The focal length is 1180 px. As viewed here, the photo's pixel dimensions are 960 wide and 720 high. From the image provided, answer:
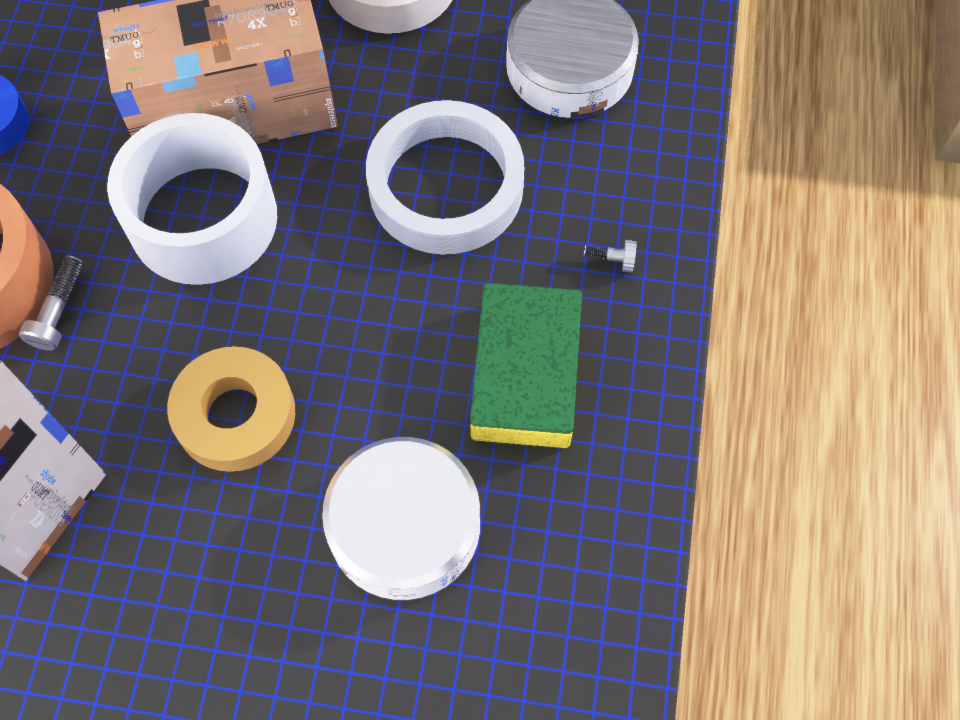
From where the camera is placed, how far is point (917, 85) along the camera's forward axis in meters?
1.662

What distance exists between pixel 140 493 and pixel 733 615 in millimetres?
871

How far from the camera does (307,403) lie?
0.695 metres

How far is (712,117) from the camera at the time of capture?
776 mm

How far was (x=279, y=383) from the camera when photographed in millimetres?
680

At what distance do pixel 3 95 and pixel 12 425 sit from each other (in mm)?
296

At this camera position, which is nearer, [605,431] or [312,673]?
[312,673]

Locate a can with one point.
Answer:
[571, 55]

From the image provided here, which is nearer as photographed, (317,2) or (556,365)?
(556,365)

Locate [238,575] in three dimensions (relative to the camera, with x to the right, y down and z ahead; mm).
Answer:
(-134, 120, 654)

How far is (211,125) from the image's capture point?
2.352ft

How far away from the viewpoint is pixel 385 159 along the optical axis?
73.8 centimetres

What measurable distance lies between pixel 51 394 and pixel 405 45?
0.326m

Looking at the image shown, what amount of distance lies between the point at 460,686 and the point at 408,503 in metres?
0.101

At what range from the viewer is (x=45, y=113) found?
2.555 feet

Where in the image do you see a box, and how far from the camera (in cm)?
(220, 64), 69.5 cm

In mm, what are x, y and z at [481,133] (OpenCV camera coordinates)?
(1, -145, 753)

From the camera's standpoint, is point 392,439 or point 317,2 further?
point 317,2

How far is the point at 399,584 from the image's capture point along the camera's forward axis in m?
0.618
